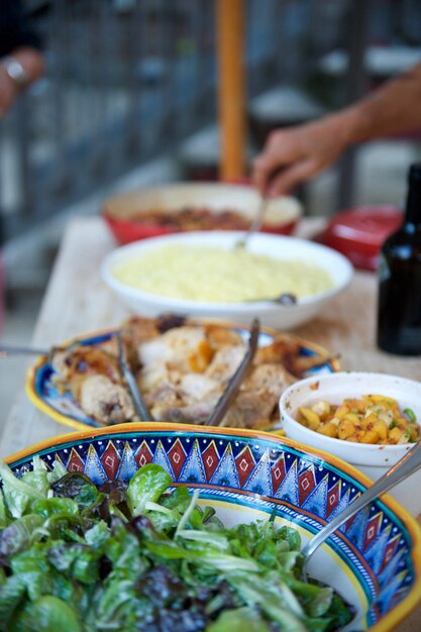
Quick one: depth of the serving tongs at (235, 379)? Round it.
1.3 m
Give the depth of the food on platter at (182, 372) relative to the camera. Round it.
1.4 m
How far into the scene is the yellow polenta, counting from the camera? Round it.
1.6 m
What's the 3D distance the yellow polenta at (219, 275) to the serving tongs at (235, 379)? Round it.
0.4 m
Need depth of the white ceramic plate from the camera. Round it.
1.5 m
Relative to the camera, is the spot at (351, 246) nearer than the blue and white patterned platter at (72, 407)? Write 1 for yes and 0 for no.
0
Say how much deeper the spot at (122, 383) sits than the spot at (172, 518). Round it.
0.3 m
